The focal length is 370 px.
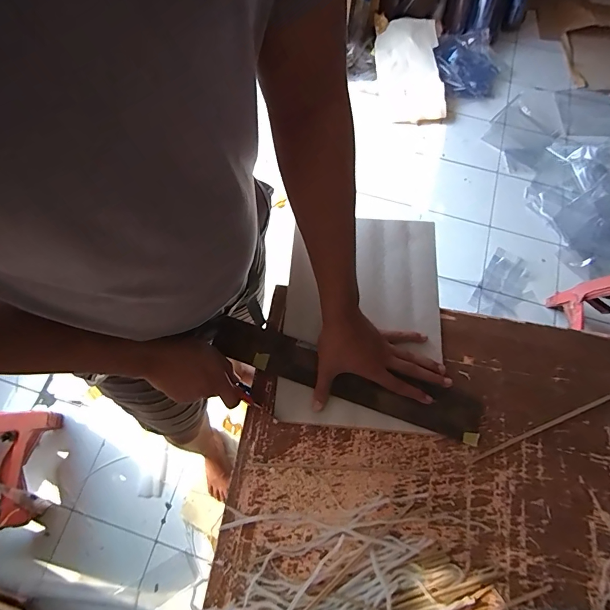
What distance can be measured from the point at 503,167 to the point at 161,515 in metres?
2.072

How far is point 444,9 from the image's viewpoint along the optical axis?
198.4cm

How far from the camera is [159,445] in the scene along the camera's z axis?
4.381 feet

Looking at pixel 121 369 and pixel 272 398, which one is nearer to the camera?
pixel 121 369

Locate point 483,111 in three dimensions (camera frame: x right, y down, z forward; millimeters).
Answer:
(909, -985, 1907)

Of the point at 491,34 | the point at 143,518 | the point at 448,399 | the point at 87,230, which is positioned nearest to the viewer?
the point at 87,230

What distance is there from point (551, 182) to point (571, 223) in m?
0.234

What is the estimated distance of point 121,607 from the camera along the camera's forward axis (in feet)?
3.971

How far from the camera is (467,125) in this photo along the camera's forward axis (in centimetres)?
186.9

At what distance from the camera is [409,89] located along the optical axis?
1.911 metres

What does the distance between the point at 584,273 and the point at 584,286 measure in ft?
0.860

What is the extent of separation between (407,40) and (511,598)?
2250 millimetres

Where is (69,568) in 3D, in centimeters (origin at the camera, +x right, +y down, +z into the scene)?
(-76.1, 84.8, 121.2)

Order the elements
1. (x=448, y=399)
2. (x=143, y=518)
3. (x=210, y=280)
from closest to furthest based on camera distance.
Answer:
(x=210, y=280)
(x=448, y=399)
(x=143, y=518)

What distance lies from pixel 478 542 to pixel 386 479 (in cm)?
12.6

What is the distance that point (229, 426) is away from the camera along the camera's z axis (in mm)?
1337

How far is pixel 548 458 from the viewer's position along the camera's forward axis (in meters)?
0.513

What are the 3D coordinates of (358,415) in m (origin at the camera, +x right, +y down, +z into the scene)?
(0.074, 0.152, 0.529)

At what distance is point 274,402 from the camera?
537 millimetres

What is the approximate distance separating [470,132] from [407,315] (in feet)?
5.523

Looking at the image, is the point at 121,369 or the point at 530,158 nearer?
the point at 121,369

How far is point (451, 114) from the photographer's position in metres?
1.886
